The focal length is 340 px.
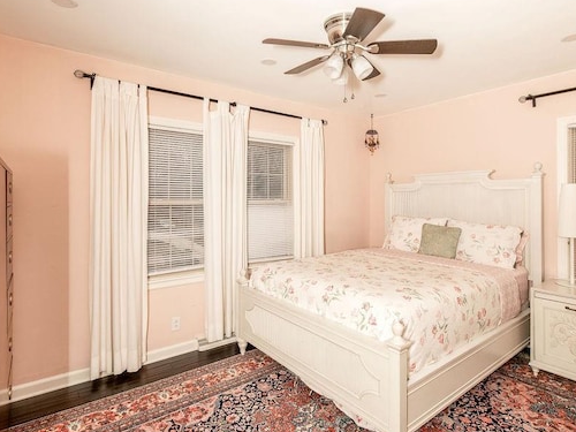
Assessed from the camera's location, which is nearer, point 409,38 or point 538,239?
point 409,38

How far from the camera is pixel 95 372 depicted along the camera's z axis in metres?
2.73

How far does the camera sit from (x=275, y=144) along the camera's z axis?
3.93m

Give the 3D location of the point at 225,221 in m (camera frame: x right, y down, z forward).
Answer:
(-0.63, 0.06, 3.41)

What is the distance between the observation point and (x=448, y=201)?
3.93m

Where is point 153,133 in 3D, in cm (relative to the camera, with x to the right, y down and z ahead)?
(-122, -76, 308)

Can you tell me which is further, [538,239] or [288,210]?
[288,210]

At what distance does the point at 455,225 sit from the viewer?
3.57 metres

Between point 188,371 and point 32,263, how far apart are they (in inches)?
58.2

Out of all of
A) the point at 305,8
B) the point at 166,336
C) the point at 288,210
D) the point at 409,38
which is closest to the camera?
the point at 305,8

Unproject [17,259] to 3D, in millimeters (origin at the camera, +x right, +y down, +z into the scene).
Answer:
(-1958, 317, 2471)

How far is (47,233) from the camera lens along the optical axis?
2587mm

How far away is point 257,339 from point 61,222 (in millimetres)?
1861

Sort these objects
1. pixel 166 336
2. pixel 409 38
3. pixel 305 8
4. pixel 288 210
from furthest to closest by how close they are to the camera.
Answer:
pixel 288 210 → pixel 166 336 → pixel 409 38 → pixel 305 8

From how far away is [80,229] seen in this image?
2.72 m

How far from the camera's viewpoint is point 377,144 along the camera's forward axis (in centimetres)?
467

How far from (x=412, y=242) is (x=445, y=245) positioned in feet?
1.45

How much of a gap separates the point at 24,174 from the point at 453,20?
3.18 m

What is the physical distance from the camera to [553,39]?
8.02 feet

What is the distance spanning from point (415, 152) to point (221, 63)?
2676mm

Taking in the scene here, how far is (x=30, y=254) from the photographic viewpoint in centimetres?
252

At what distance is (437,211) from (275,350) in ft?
8.36

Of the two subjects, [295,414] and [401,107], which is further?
[401,107]
